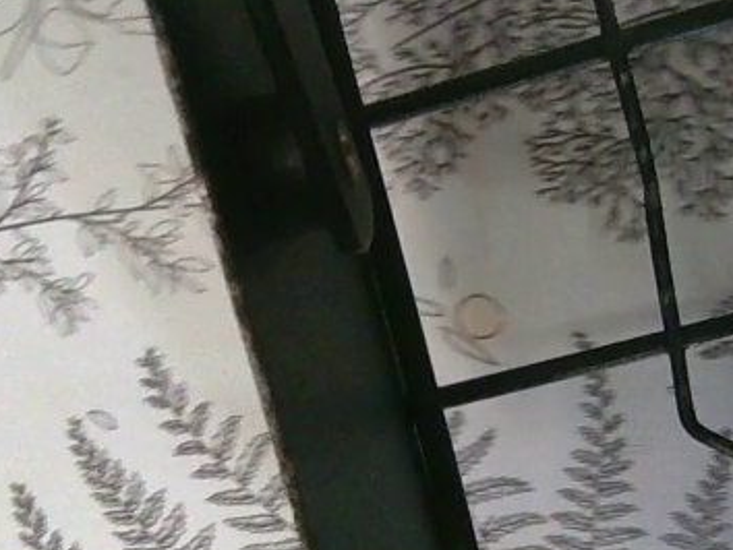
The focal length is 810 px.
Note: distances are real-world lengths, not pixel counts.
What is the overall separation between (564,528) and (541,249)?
47 millimetres

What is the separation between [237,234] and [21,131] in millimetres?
91

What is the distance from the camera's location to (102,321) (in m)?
0.14

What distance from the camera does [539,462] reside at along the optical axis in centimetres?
12.8

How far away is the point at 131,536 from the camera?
0.14 metres

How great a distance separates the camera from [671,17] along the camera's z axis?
4.54 inches

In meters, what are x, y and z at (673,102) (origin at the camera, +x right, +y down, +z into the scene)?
(0.045, -0.025, 0.117)

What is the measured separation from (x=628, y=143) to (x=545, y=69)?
0.054ft

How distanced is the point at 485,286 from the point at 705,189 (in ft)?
0.12

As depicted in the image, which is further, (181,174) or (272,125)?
(181,174)

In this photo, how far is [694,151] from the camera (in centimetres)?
11.7

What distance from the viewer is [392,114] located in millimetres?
125

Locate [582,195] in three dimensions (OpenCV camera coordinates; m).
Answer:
(0.033, -0.012, 0.121)

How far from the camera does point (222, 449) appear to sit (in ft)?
0.46

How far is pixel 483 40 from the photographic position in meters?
0.12

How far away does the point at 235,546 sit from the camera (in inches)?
5.55

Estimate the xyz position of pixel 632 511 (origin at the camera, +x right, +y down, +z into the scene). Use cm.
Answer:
(4.4, 3.9, 12.7)

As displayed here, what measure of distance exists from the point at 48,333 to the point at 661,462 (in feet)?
0.34

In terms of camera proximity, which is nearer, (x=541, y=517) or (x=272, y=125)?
(x=272, y=125)

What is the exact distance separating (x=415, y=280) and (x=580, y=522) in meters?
0.05
